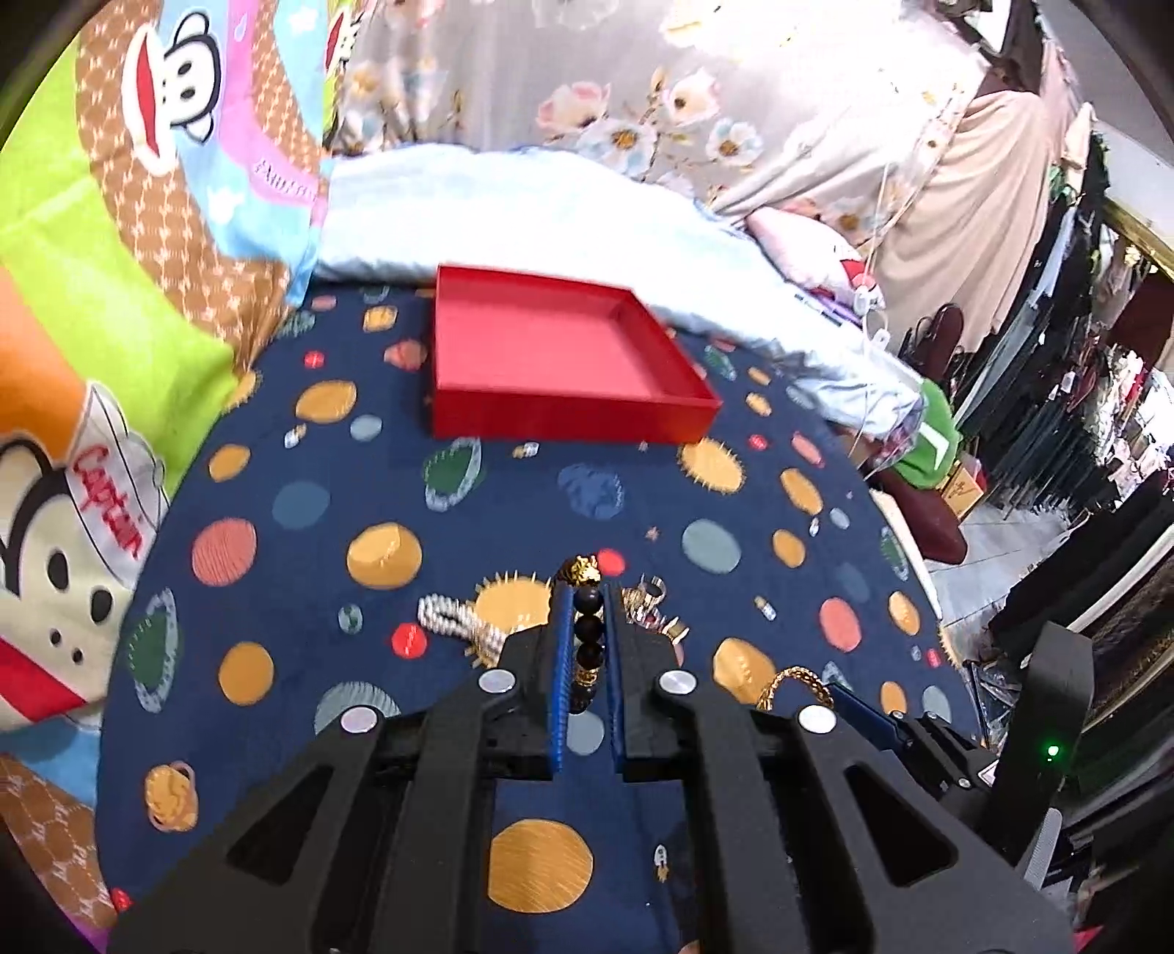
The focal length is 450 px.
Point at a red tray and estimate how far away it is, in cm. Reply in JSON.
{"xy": [573, 423], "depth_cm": 35.5}
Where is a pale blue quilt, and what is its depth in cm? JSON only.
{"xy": [588, 221], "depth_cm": 78.0}
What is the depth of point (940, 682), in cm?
29.5
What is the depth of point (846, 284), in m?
1.03
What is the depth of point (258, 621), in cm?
18.9
